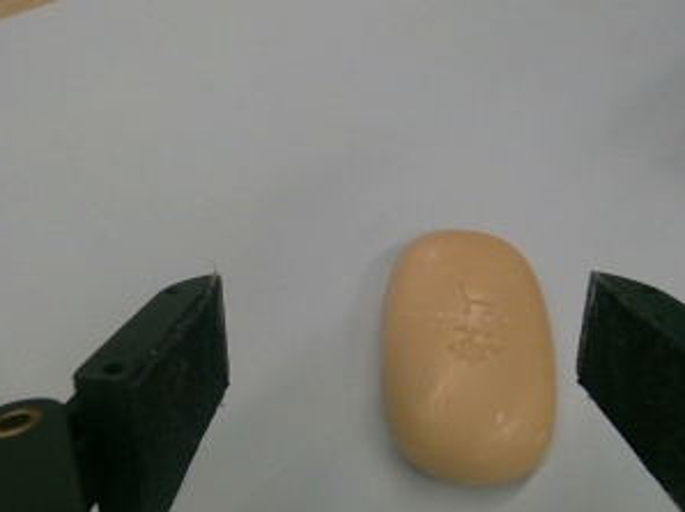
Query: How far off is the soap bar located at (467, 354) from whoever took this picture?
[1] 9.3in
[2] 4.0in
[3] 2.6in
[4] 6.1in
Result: 4
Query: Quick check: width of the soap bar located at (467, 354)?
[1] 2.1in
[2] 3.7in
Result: 1
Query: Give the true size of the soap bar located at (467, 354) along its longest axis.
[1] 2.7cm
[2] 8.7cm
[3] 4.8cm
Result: 2
